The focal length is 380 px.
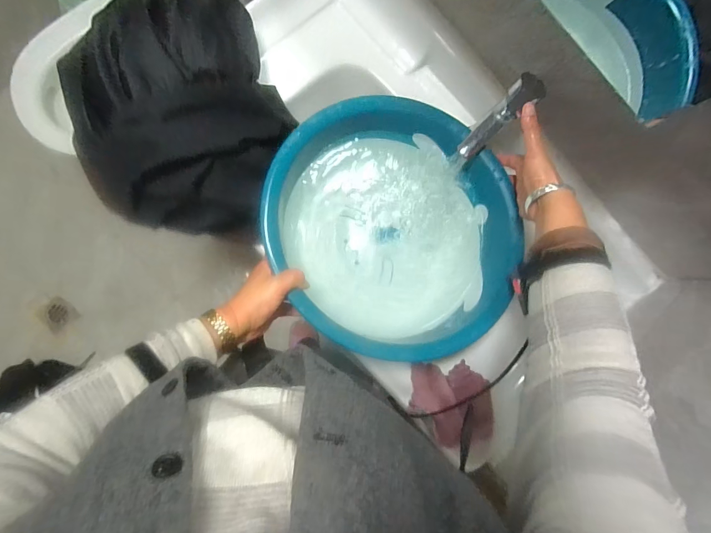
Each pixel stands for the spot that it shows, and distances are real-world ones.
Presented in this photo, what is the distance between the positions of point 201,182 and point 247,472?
1.193 ft

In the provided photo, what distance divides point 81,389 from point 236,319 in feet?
0.486

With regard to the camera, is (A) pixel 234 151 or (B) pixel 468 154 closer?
(A) pixel 234 151

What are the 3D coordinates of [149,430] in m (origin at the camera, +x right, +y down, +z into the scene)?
(-0.132, 0.105, 0.246)

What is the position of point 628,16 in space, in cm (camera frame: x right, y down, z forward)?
(45.5, -41.8, 64.2)

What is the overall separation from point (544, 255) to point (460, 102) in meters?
0.370

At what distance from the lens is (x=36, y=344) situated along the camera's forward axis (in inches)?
46.83

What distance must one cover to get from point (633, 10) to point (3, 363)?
68.06 inches

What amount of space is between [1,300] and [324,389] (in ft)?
4.378

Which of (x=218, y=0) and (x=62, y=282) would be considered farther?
(x=62, y=282)

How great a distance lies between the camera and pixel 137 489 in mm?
198

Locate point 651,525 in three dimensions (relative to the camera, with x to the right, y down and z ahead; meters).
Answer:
(0.172, 0.151, 0.224)

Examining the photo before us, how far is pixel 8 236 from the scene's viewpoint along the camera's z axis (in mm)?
1142

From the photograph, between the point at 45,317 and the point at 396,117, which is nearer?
the point at 396,117

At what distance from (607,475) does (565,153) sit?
54.8cm

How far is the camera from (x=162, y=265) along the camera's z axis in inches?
49.49

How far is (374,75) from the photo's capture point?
0.685 m

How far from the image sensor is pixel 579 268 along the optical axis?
15.24 inches

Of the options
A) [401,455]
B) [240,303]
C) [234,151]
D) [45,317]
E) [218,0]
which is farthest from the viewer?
[45,317]

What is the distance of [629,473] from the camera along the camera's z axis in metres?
0.252

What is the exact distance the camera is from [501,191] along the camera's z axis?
590mm

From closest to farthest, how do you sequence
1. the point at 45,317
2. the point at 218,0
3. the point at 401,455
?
the point at 401,455 → the point at 218,0 → the point at 45,317

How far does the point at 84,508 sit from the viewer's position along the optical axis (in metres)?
0.192
